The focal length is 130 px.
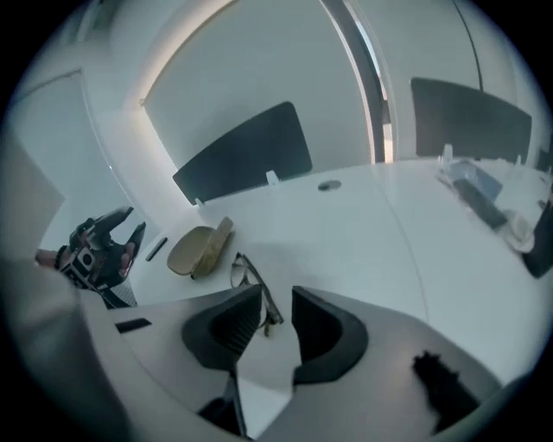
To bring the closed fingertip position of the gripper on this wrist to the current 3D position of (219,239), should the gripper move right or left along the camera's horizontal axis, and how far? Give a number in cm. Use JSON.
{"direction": "left", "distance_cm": 12.1}

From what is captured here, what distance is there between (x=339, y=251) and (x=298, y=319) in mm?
129

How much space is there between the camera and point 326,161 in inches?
21.68

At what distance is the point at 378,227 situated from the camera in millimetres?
188

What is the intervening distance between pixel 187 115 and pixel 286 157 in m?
0.705

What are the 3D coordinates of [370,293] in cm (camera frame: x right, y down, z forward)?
(11.1, 8.5, 12.7)

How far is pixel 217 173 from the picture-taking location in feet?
1.826

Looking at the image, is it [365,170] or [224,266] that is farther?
[365,170]

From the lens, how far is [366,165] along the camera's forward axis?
0.359 meters

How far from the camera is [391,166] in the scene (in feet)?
1.000

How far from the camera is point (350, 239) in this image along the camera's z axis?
7.68 inches

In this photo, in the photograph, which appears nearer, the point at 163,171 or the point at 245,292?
the point at 245,292

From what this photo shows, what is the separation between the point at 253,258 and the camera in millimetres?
244

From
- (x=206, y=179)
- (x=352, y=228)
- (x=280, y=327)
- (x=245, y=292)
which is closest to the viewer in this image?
(x=245, y=292)

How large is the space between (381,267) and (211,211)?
24.85 inches

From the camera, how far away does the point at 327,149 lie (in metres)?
0.518

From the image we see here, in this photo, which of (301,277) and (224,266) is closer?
(301,277)

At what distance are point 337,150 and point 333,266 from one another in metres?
0.541

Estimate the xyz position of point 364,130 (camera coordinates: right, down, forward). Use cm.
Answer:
(35.8, -38.5, 41.8)

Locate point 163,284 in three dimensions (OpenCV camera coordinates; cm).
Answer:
(-32.6, 17.6, 27.8)

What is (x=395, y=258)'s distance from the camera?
14.1 cm

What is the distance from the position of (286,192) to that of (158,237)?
85.9cm

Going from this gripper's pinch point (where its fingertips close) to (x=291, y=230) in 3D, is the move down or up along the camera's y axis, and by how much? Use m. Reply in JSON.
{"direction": "up", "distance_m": 0.038}

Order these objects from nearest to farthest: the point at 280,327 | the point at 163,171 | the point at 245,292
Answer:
the point at 245,292, the point at 280,327, the point at 163,171

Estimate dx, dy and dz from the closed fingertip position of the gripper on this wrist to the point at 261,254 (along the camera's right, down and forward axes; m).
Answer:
(-0.026, 0.008, 0.138)

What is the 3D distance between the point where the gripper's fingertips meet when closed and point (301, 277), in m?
0.089

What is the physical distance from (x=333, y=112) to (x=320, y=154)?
0.187 meters
